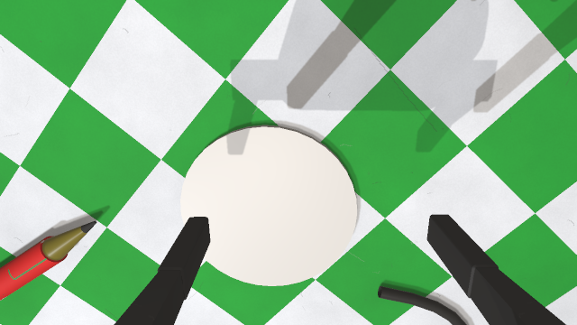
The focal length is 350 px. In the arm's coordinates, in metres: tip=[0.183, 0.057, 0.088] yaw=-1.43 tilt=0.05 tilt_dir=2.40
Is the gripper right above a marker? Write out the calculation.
Marker: pixel (39, 259)
Spot straight below the gripper: (314, 176)
Offset right in the picture ≈ -0.157 m
Offset up in the picture ≈ -0.046 m
Picture right, in the arm's axes = (cos(yaw), sin(yaw)) = (cos(-1.43), sin(-1.43)) = (0.140, -0.990)
Picture up, in the arm's axes = (-sin(yaw), cos(yaw)) = (0.990, 0.140)
Move = offset right × picture right + offset up × picture up = -0.157 × (0.140, -0.990) + (-0.046) × (0.990, 0.140) = (-0.068, 0.149) m
New position = tip + move = (0.183, 0.057) + (-0.068, 0.149) = (0.115, 0.206) m
Length of the move = √((-0.068)² + 0.149²) = 0.164 m
Lined up (within 0.02 m)? 0.164 ≥ 0.02, so no
